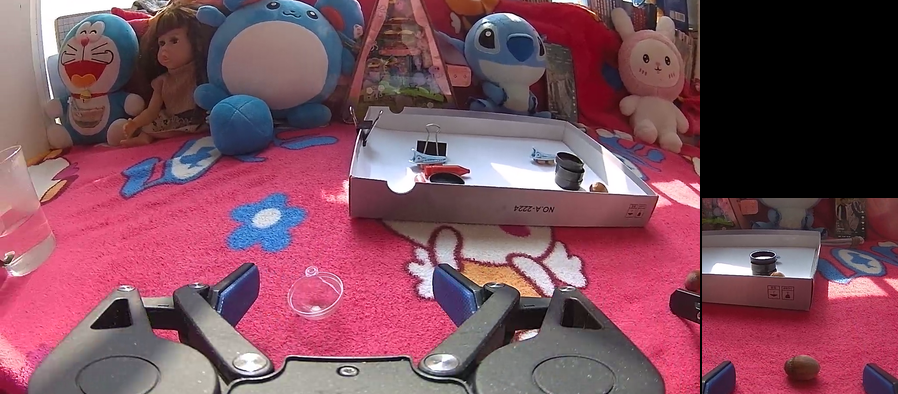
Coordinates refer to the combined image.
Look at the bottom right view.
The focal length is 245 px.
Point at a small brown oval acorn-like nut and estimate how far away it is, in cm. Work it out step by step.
Pixel: (802, 367)
Endpoints: (783, 368), (820, 368)
Size in pixels = 820 - 783 = 37 px
Real size ≈ 2.5 cm
Depth = focal length · real size / size in pixels = 245 · 2.5 / 37 = 16.6 cm
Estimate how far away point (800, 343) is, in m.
0.20
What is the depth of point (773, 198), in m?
0.46
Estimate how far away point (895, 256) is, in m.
0.42
